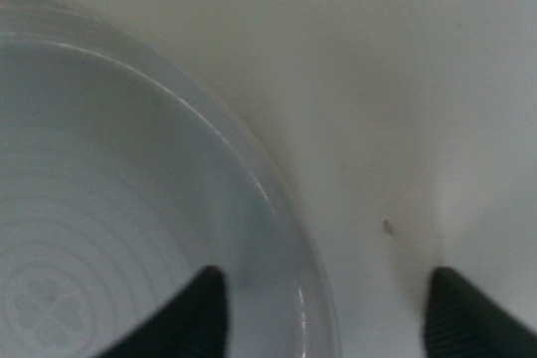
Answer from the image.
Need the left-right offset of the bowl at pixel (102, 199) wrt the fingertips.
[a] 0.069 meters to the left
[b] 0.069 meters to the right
[a] 0.069 meters to the left
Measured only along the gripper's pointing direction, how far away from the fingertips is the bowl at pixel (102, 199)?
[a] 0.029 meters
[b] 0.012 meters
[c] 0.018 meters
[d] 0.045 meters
[a] 0.029 meters
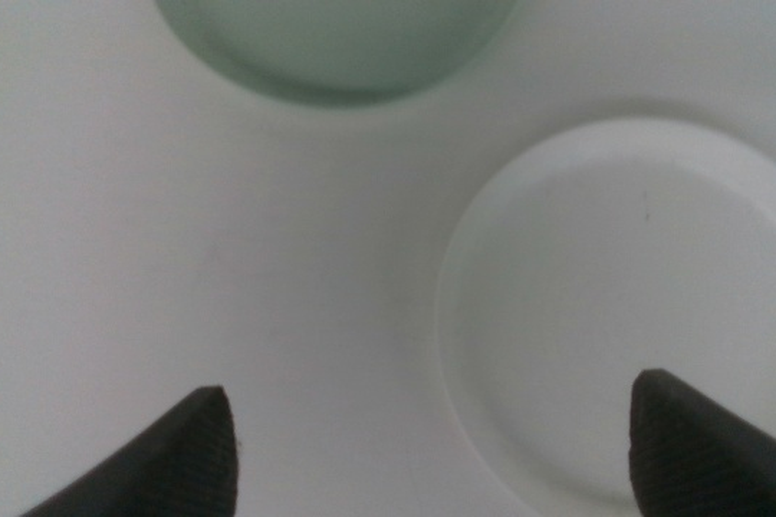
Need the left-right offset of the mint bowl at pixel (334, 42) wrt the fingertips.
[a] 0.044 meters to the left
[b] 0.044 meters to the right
[a] 0.044 meters to the left
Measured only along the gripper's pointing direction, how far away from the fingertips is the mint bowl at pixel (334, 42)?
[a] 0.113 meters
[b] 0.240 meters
[b] 0.240 meters
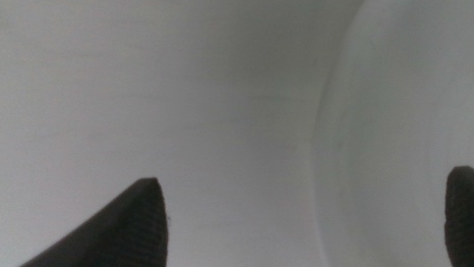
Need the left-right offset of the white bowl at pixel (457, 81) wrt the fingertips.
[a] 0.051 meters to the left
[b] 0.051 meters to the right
[b] 0.051 meters to the right
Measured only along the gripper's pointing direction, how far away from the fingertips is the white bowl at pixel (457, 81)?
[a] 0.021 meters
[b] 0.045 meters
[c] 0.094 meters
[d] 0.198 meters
[b] 0.045 meters
